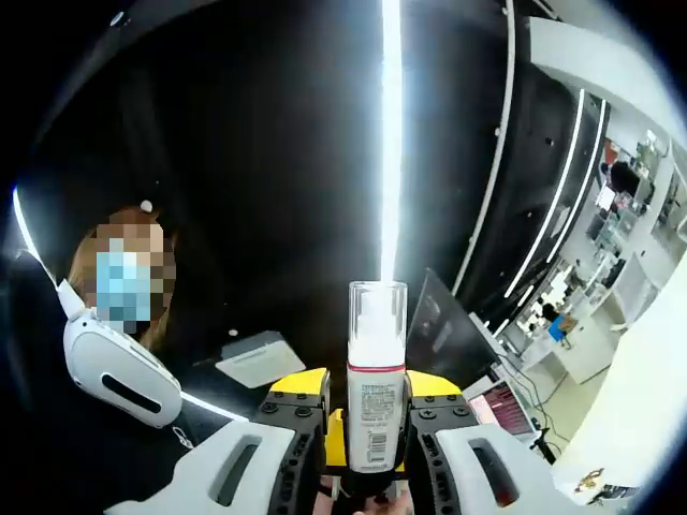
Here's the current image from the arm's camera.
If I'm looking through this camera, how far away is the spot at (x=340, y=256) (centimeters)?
244.8 cm

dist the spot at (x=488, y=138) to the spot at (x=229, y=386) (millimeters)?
5282 mm

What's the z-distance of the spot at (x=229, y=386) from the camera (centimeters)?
296.3 cm

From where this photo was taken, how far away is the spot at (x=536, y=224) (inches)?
152.1 in

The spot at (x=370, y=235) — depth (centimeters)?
243.8 cm

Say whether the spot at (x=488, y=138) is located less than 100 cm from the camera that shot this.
No

